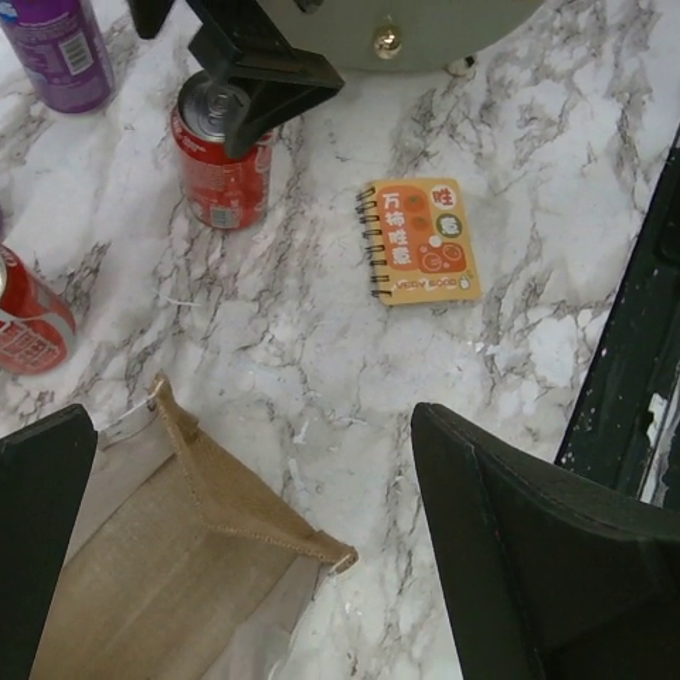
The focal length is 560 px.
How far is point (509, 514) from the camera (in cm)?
8.9
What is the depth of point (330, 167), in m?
0.457
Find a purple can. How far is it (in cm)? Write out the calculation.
Pixel: (54, 36)
Opposite edges: (21, 62), (101, 34)
Span in pixels = sqrt((101 - 21)^2 + (62 - 34)^2) = 85 px
Actual span: about 6.1 cm
Depth = focal length * actual span / span in pixels = 560 * 6.1 / 85 = 40.2 cm
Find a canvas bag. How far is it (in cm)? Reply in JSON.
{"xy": [190, 577], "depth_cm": 37.6}
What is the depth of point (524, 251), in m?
0.448
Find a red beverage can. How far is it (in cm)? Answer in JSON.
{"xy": [224, 190], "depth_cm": 37.5}
